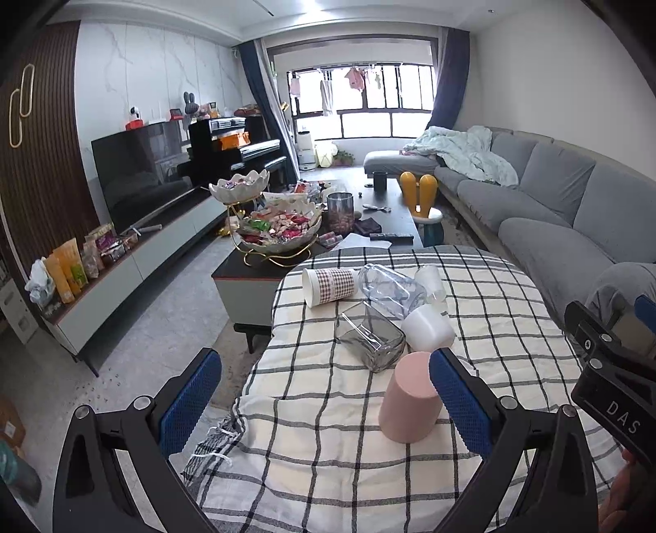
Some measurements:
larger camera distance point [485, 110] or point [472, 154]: point [485, 110]
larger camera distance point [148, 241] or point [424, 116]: point [424, 116]
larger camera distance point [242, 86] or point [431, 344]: point [242, 86]
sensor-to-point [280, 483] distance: 0.7 ft
